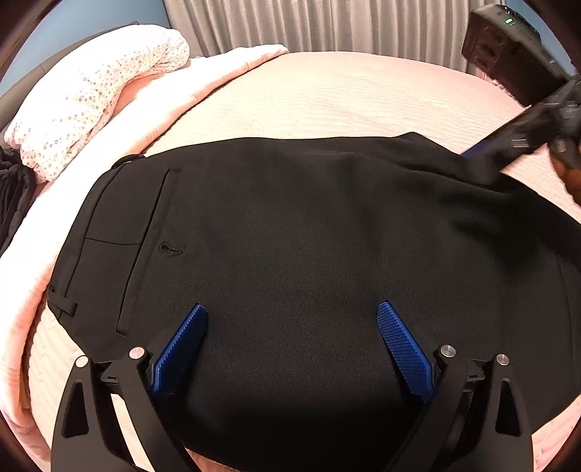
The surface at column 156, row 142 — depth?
12.2 inches
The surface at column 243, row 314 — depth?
4.3 inches
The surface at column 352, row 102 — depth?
11.8 inches
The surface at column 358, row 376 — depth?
3.3 inches
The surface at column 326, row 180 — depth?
5.9 inches
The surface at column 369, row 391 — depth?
3.1 inches
